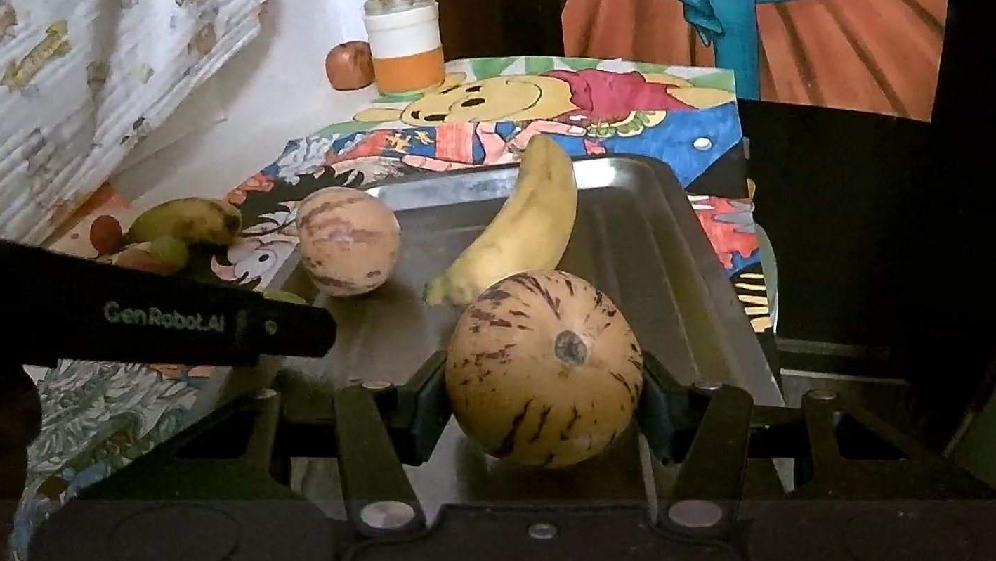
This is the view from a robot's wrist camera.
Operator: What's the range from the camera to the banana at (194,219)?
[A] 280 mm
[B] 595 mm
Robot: [A] 280 mm
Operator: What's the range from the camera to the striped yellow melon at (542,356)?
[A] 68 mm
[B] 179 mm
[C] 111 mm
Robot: [C] 111 mm
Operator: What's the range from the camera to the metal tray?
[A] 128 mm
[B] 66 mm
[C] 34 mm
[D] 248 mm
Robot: [D] 248 mm
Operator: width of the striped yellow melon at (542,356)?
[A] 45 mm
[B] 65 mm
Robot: [A] 45 mm
